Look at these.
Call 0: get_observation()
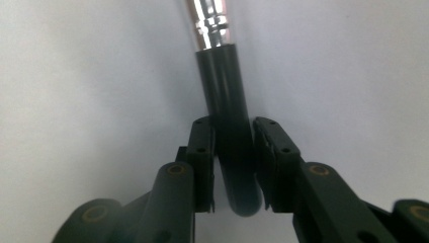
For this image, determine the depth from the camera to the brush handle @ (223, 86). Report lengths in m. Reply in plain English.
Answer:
Roughly 0.078 m.
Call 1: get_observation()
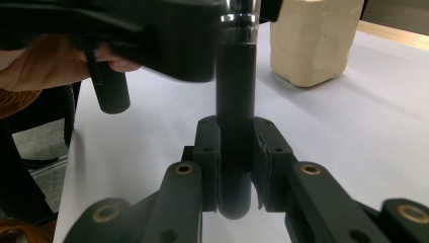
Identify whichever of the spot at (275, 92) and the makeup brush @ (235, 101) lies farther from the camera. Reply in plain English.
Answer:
The spot at (275, 92).
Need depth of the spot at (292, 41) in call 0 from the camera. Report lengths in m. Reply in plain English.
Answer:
The spot at (292, 41) in call 0 sits about 0.096 m away.
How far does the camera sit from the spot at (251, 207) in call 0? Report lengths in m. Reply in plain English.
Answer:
0.092 m from the camera.
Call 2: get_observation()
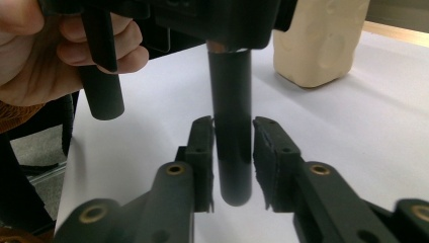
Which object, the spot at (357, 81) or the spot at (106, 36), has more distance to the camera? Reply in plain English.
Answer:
The spot at (357, 81) sits farther back.
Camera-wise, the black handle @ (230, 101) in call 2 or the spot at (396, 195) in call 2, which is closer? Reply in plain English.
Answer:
The black handle @ (230, 101) in call 2, it seems.
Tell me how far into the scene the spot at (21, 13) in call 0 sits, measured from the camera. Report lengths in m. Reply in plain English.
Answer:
The spot at (21, 13) in call 0 sits about 0.094 m away.
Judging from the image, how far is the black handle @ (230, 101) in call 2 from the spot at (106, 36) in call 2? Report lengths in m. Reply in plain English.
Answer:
They're about 0.062 m apart.
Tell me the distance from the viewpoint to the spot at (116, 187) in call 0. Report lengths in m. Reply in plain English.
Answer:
0.118 m or so.
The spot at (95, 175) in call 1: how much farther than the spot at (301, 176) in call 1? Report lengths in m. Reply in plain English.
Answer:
The spot at (95, 175) in call 1 is 0.168 m farther back.
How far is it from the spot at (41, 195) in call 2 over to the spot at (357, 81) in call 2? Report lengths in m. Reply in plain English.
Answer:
Best guess: 1.487 m.
